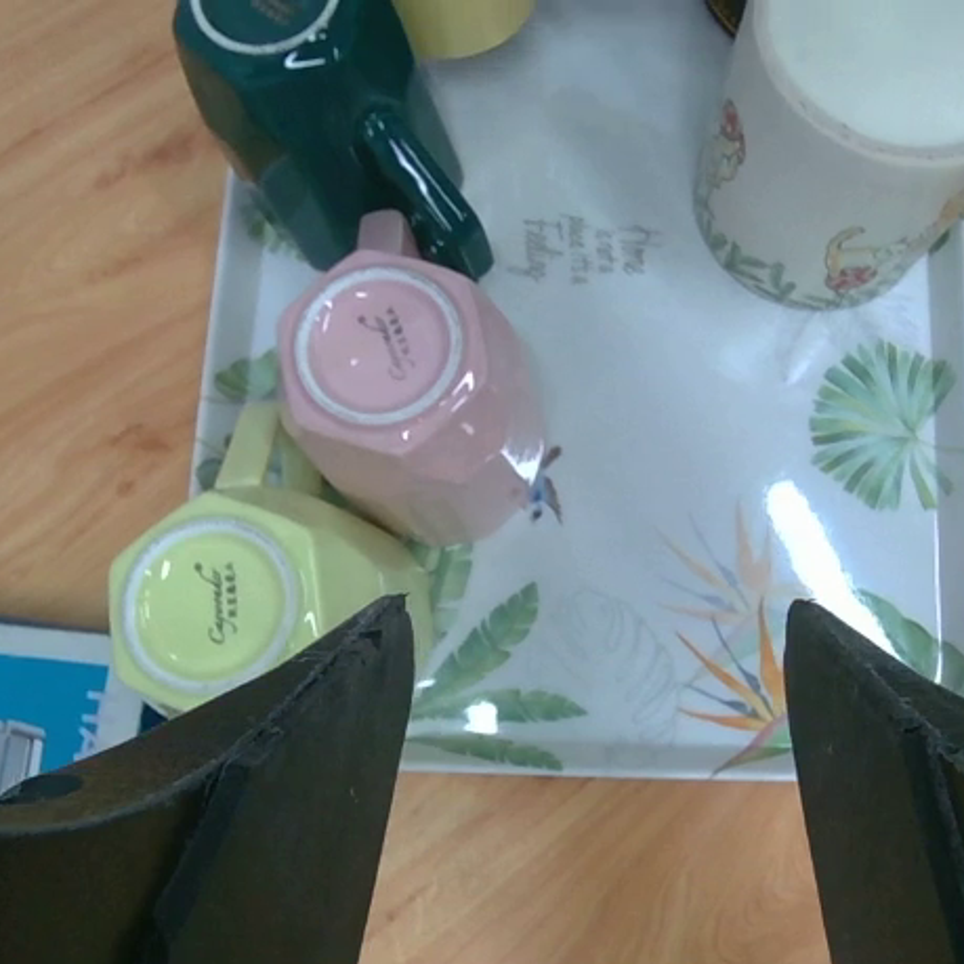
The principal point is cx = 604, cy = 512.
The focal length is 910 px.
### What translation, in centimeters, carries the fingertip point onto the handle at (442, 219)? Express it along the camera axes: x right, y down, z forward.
(-5.6, -12.1, 17.2)

